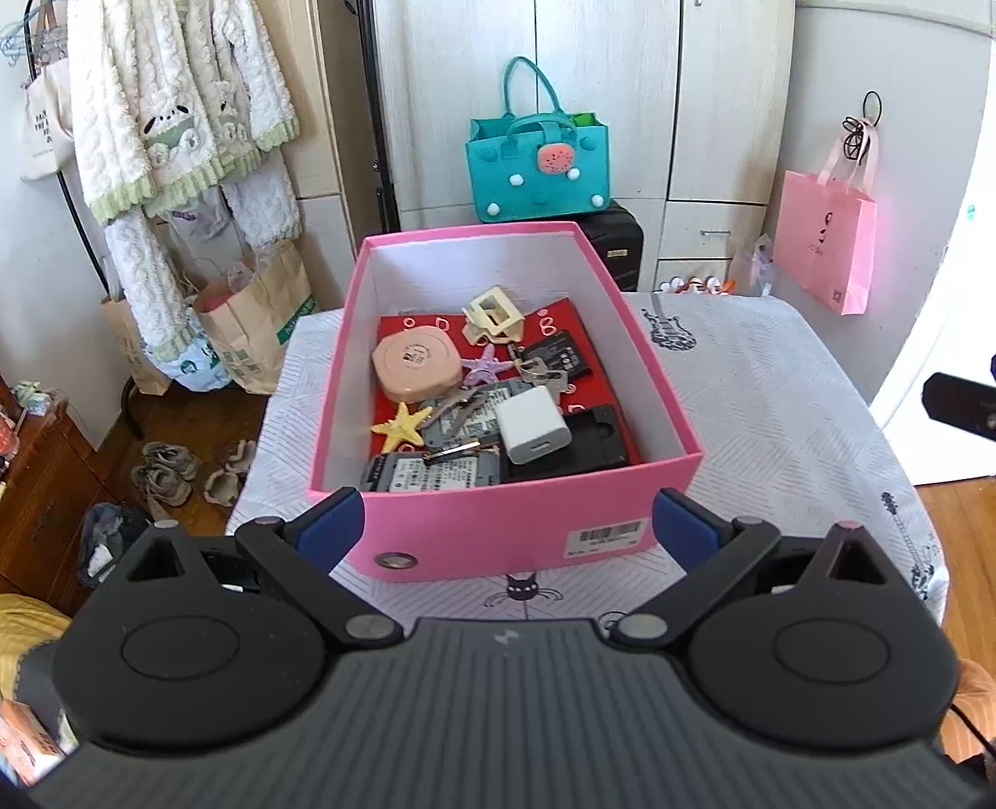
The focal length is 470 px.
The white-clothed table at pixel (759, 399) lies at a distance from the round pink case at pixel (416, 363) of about 32 centimeters.
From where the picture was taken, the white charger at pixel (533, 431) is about 31 centimeters away.
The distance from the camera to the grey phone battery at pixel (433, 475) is 33 centimeters.
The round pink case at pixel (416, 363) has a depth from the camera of 39 centimeters.
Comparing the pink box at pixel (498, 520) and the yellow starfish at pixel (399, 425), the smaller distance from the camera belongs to the pink box.
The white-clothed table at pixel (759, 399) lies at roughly 40 centimeters from the camera.
